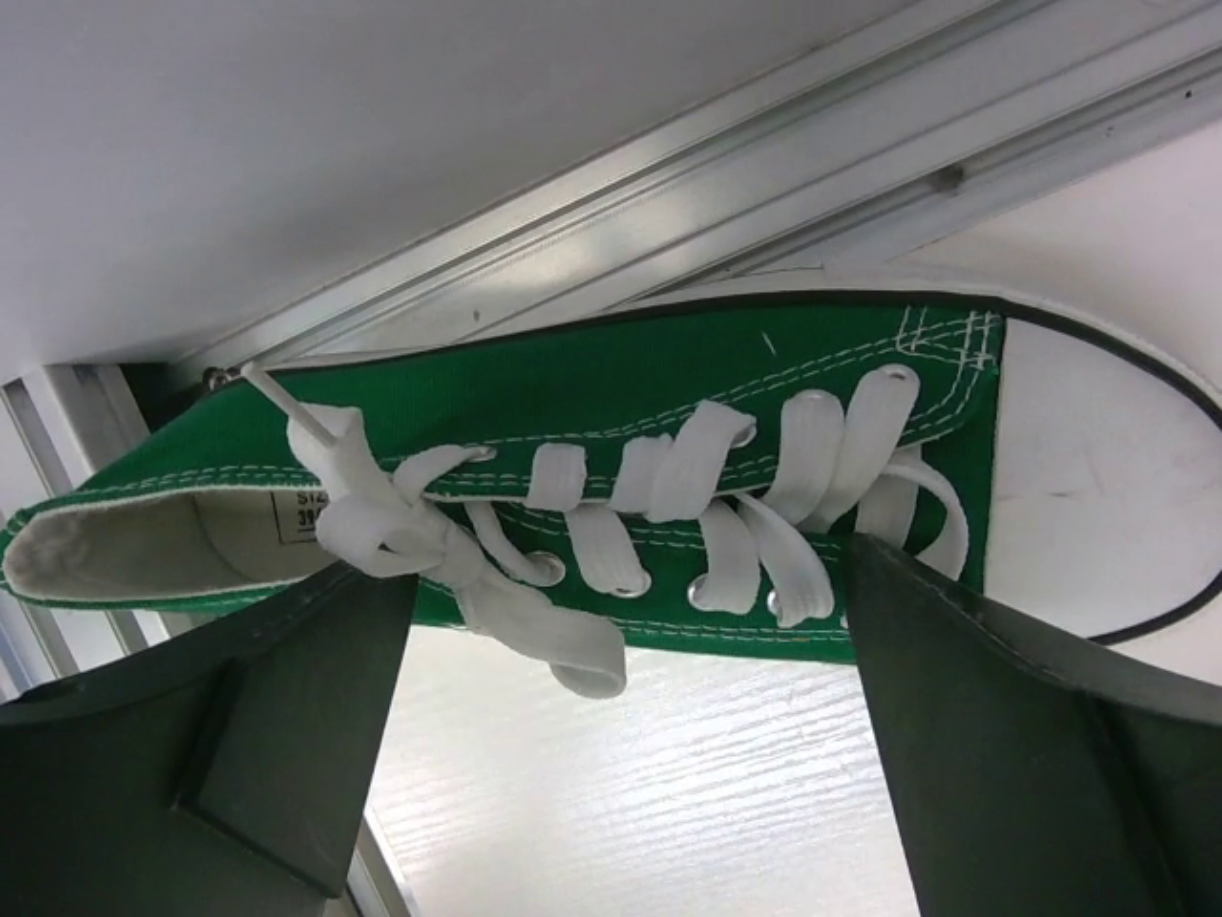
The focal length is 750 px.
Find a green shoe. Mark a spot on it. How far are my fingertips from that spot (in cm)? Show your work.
Where the fingertips would meet: pixel (625, 556), depth ≈ 14.9 cm
Green shoe: pixel (655, 476), depth ≈ 13.4 cm
Forward = object depth − fingertip depth = 13.4 − 14.9 = -1.5 cm
Right of the fingertips ≈ 0.5 cm
Down from the fingertips ≈ -1.6 cm
Distance = √(forward² + right² + down²) = √((-1.5)² + 0.5² + (-1.6)²) = 2.2 cm
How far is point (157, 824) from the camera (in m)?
0.07
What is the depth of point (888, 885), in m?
0.21
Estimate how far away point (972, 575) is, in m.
0.15
